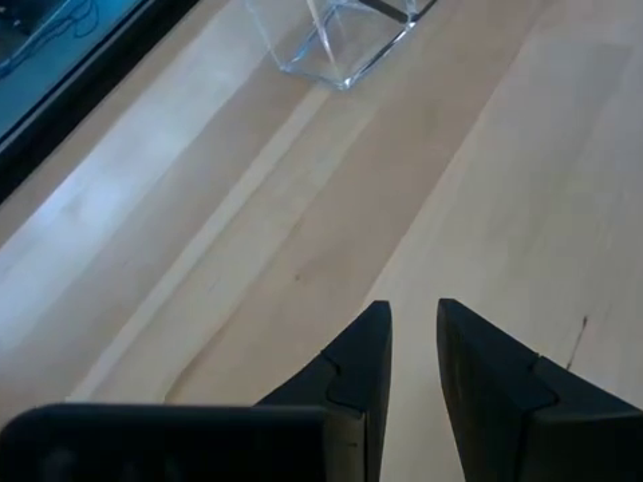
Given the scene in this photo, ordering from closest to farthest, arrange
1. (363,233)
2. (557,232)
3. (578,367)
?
(578,367) → (557,232) → (363,233)

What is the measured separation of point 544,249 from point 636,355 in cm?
4.5

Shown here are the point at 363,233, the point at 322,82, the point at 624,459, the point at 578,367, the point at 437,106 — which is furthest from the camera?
the point at 322,82

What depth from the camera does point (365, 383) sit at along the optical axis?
0.06 metres

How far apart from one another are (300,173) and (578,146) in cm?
12.2

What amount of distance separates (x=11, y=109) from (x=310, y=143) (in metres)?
2.52

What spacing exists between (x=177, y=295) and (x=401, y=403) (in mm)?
111

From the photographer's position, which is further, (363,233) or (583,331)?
(363,233)

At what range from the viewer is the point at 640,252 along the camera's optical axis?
141 mm

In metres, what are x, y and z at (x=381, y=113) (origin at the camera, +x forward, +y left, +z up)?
(0.213, -0.030, 0.063)

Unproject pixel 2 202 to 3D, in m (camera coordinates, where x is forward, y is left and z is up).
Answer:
(0.283, 0.195, 0.023)

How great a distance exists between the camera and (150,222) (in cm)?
23.0

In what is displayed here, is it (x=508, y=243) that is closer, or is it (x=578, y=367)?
(x=578, y=367)

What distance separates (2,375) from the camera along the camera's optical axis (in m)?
0.21

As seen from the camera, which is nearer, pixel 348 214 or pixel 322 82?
pixel 348 214

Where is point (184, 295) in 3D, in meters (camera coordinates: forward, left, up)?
(0.200, 0.061, -0.024)

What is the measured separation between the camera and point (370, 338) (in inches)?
3.20

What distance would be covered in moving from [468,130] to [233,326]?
13.3 centimetres

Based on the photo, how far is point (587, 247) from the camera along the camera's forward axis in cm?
14.8

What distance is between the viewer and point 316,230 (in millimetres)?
192

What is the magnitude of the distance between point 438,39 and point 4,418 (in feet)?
0.89

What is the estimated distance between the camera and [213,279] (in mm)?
198

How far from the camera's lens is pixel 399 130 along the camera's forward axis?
20.4cm
